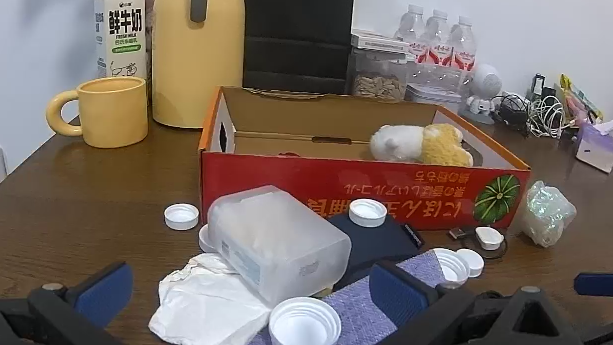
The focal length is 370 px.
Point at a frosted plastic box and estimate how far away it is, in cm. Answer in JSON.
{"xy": [283, 247], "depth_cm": 21.6}
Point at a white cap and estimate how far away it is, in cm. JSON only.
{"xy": [180, 216], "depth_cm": 30.9}
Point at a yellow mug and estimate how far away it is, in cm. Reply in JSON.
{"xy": [114, 107], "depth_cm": 43.7}
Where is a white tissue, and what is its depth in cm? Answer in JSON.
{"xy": [208, 312], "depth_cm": 20.9}
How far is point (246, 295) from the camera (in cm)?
22.1
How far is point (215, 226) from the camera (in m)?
0.25
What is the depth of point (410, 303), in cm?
10.5
